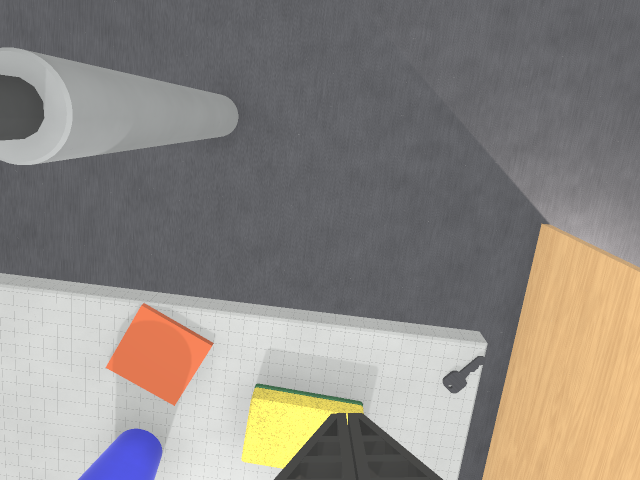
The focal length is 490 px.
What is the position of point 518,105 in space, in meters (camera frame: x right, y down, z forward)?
(0.423, -0.286, 1.048)

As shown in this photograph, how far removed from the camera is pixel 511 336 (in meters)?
1.17

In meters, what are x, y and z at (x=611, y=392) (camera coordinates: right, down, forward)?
(0.465, 0.243, 0.785)

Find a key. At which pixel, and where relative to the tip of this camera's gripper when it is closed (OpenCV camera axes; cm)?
(461, 376), offset (12.1, 6.7, 29.6)

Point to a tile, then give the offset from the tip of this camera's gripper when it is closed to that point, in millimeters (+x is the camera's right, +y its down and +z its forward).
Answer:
(159, 354), offset (-154, 47, 296)

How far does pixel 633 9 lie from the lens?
99.8 cm

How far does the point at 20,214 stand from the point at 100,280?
0.760ft

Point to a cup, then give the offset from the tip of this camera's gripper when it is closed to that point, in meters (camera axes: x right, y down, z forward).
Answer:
(128, 458), offset (-0.174, 0.132, 0.275)

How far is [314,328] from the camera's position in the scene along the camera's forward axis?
445 millimetres

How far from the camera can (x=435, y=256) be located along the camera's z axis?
3.710 feet

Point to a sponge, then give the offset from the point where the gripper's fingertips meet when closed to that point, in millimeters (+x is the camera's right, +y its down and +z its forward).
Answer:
(287, 422), offset (-37, 104, 284)

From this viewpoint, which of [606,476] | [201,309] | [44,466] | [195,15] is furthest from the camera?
[195,15]

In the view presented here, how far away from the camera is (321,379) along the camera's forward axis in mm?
456

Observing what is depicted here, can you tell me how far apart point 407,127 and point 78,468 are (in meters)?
0.86

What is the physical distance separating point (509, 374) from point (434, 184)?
0.50 metres

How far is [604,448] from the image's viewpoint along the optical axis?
2.577 ft

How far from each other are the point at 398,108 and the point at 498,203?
0.31m

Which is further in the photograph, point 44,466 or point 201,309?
point 44,466

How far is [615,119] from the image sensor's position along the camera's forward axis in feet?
3.44

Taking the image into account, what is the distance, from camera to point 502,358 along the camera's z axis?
46.71 inches

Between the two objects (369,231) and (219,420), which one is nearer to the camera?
(219,420)
